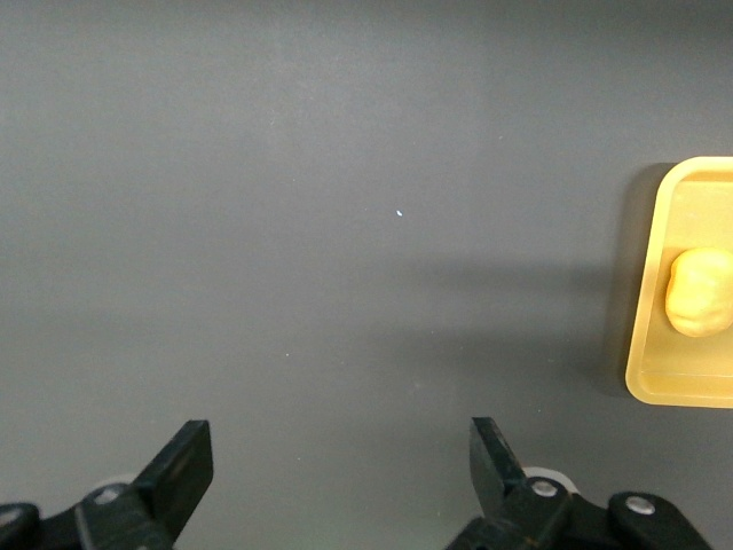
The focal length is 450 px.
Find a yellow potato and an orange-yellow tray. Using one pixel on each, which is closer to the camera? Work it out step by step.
Yellow potato: pixel (699, 304), depth: about 43.1 cm
Orange-yellow tray: pixel (672, 369), depth: about 49.9 cm
Compare the depths: 43.1 < 49.9
Closer: yellow potato
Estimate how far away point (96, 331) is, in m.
0.55
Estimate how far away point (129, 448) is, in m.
0.59
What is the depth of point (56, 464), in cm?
60.2
